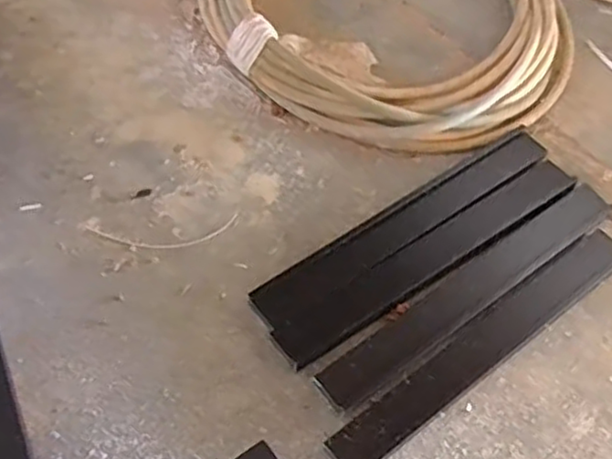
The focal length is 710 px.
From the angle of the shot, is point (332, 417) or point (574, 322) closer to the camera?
point (332, 417)

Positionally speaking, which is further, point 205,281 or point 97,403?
point 205,281

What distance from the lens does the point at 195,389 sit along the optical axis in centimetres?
65.0

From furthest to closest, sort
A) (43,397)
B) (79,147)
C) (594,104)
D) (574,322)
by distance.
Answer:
(594,104), (79,147), (574,322), (43,397)

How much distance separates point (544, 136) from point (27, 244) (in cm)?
58.9

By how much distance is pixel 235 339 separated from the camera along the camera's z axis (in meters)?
0.680

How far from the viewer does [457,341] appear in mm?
676

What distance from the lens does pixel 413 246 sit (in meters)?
0.738

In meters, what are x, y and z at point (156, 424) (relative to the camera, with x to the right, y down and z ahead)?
(-0.137, 0.179, 0.626)

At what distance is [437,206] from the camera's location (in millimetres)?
767

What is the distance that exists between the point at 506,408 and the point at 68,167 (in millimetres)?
521

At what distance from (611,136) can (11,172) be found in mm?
687

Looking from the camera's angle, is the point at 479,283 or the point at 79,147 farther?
the point at 79,147

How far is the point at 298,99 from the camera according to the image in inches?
32.93

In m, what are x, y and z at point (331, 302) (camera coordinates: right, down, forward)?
(0.025, 0.073, 0.695)

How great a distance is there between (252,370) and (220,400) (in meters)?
0.042

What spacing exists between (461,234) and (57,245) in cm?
42.0

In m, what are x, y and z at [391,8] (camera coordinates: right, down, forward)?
(0.110, -0.282, 0.961)

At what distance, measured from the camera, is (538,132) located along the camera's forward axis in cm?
84.5

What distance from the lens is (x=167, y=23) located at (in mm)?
906

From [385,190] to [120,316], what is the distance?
1.043 feet

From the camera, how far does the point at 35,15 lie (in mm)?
898

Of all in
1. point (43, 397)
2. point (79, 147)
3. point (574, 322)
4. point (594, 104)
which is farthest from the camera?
point (594, 104)
